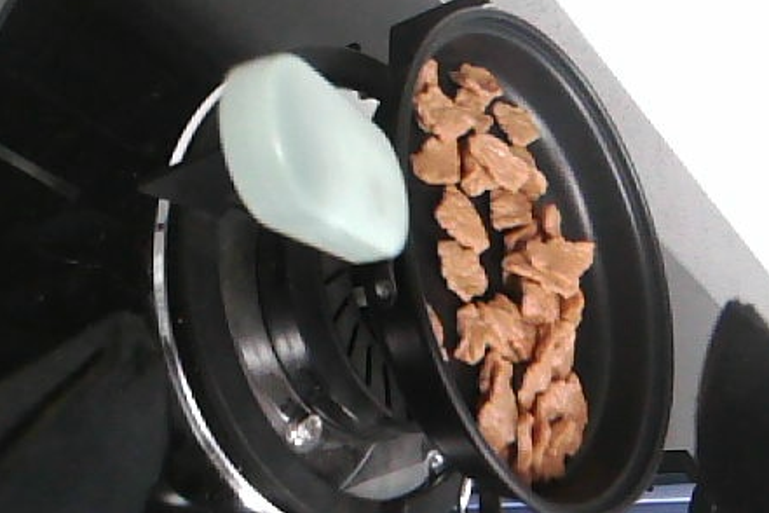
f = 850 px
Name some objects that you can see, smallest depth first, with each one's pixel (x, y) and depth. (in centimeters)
- brown food piece: [497, 412]; 25.3 cm
- brown food piece: [475, 339]; 25.5 cm
- brown food piece: [524, 452]; 25.6 cm
- brown food piece: [462, 273]; 26.4 cm
- brown food piece: [511, 337]; 26.8 cm
- brown food piece: [455, 213]; 26.9 cm
- brown food piece: [438, 163]; 27.0 cm
- brown food piece: [428, 75]; 27.3 cm
- brown food piece: [539, 306]; 27.5 cm
- brown food piece: [558, 264]; 27.9 cm
- brown food piece: [496, 157]; 28.1 cm
- brown food piece: [571, 307]; 28.5 cm
- brown food piece: [515, 239]; 28.6 cm
- brown food piece: [508, 210]; 28.9 cm
- brown food piece: [550, 215]; 28.9 cm
- brown food piece: [534, 187]; 29.5 cm
- brown food piece: [482, 82]; 30.0 cm
- brown food piece: [518, 124]; 32.1 cm

